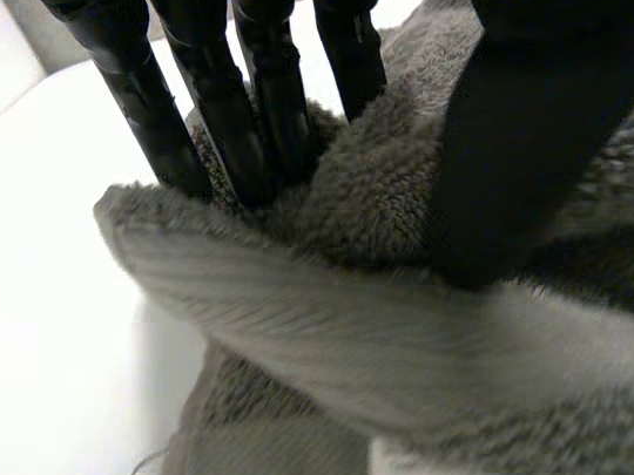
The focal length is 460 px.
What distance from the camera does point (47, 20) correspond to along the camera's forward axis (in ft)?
2.003

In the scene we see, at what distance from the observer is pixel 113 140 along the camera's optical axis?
0.371m

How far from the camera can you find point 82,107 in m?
0.460

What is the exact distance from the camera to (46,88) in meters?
0.554

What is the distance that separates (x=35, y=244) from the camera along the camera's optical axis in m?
0.268

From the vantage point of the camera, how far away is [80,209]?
29.1cm

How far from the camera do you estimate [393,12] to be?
49.5 centimetres

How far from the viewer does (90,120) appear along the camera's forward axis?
42.2 cm

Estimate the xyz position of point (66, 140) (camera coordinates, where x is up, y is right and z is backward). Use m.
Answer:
(0.081, -0.208, -0.390)

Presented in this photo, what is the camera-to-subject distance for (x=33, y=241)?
271 mm

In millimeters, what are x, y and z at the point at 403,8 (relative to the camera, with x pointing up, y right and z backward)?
(253, 95, -499)
